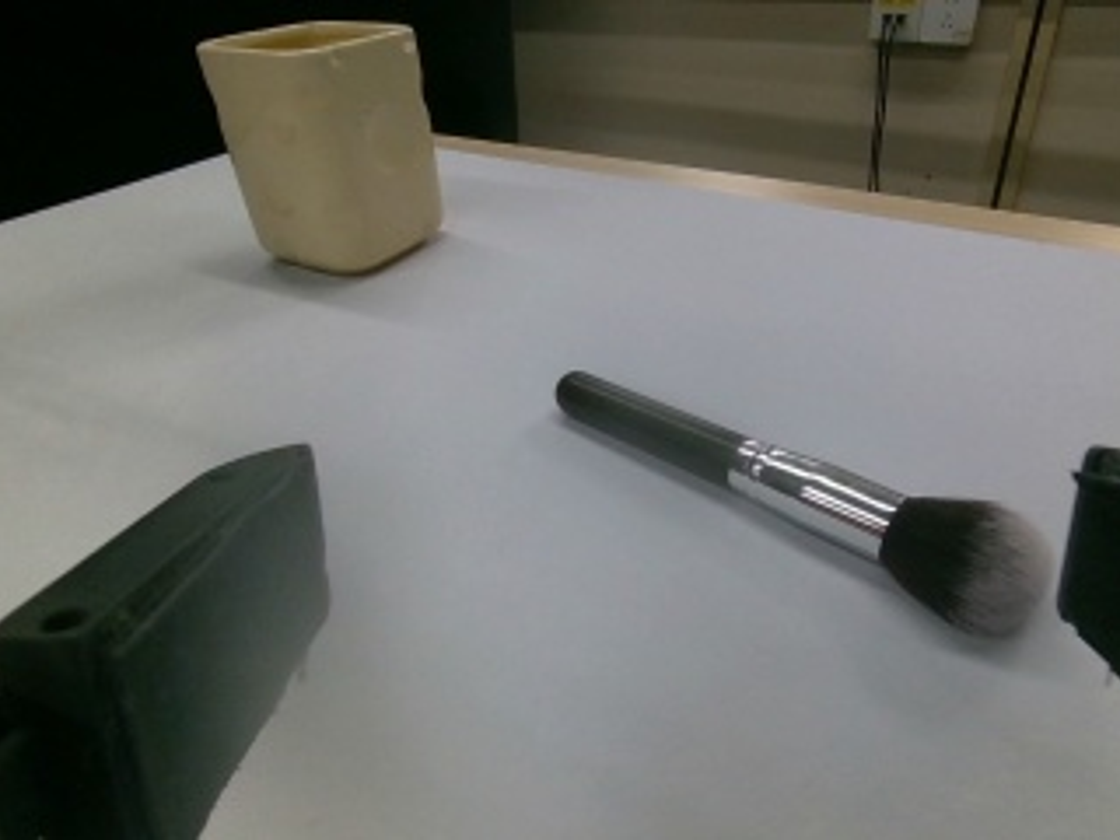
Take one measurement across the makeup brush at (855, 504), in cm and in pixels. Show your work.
True size ≈ 14.9 cm
Edge pixels: (609, 381), (1041, 597)
Size in the image = √((1041 − 609)² + (597 − 381)²) = 483 px
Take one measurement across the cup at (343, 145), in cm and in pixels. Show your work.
True size ≈ 9.6 cm
Edge pixels: (233, 164), (427, 132)
Size in the image = √((427 − 233)² + (164 − 132)²) = 197 px
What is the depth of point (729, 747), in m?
0.170
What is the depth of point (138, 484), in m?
0.259
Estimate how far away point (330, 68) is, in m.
0.337
